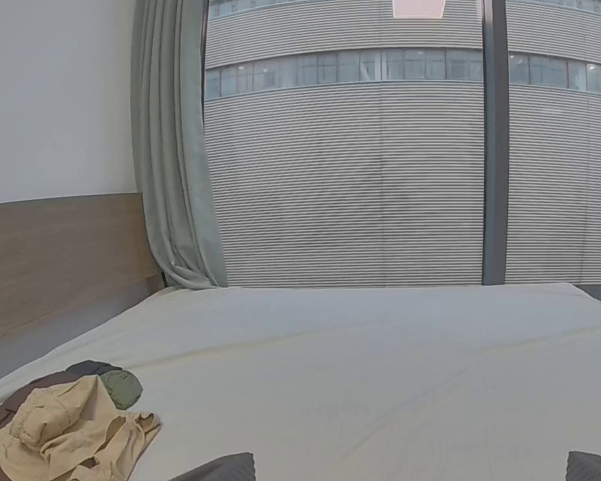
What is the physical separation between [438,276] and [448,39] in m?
1.132

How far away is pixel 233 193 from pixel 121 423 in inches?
50.40

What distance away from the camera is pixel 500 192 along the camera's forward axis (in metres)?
1.253

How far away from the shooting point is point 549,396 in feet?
1.559

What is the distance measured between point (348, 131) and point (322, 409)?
1.254 m

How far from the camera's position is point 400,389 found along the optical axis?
24.09 inches

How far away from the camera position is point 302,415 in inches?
22.90

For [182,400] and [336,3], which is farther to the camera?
[336,3]

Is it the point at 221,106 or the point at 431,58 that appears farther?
the point at 221,106

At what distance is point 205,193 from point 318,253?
23.53 inches

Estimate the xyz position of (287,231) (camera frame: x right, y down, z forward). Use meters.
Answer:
(-0.062, -0.043, 1.660)

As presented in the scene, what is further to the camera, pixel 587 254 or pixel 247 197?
pixel 247 197

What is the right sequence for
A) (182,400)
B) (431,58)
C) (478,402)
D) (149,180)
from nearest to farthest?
1. (478,402)
2. (182,400)
3. (431,58)
4. (149,180)

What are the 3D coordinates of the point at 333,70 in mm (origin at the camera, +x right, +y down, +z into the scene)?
(115, -787, 1515)

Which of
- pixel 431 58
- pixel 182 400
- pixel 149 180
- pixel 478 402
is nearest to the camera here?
pixel 478 402

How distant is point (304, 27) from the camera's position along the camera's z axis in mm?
1525

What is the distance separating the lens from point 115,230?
145.4 centimetres

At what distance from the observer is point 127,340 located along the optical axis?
1054 millimetres

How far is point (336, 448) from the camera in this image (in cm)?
47.6

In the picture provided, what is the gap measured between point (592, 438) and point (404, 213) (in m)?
1.250

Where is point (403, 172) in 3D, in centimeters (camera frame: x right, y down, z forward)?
(45.2, -31.5, 148.5)

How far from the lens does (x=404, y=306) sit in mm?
1103

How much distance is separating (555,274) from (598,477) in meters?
1.563
